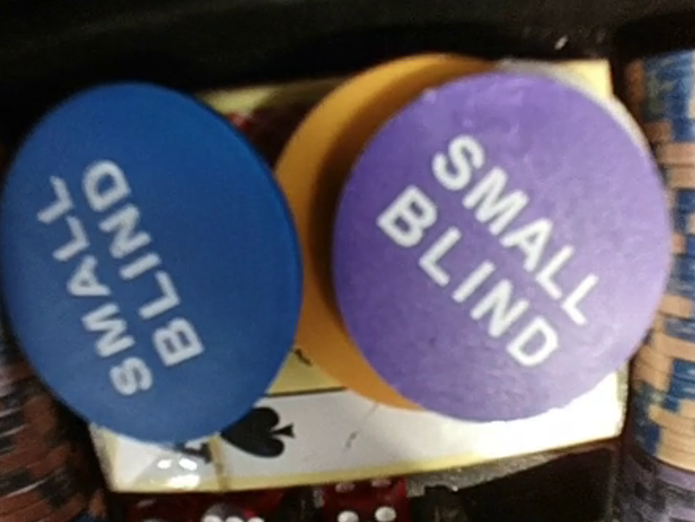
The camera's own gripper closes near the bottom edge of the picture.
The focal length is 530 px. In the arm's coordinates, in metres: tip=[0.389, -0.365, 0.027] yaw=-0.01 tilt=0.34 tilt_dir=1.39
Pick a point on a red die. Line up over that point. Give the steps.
Red die: at (367, 514)
Going straight down, the gripper lands at: (366, 510)
Gap right in the image ≈ 0.000 m
Gap up in the image ≈ 0.002 m
Image right, in the arm's axes = (cos(yaw), sin(yaw)) = (cos(-0.01), sin(-0.01)) = (1.000, -0.010)
Image up, in the arm's axes = (-sin(yaw), cos(yaw)) = (0.010, 1.000)
Move = gap right × image right + gap up × image up = 0.000 × (1.000, -0.010) + 0.002 × (0.010, 1.000) = (0.000, 0.002) m
Target = tip + move = (0.389, -0.365) + (0.000, 0.002) = (0.389, -0.363) m
Distance to move = √(0.000² + 0.002²) = 0.002 m
Lined up before moving (within 0.02 m)? 0.002 < 0.02, so yes
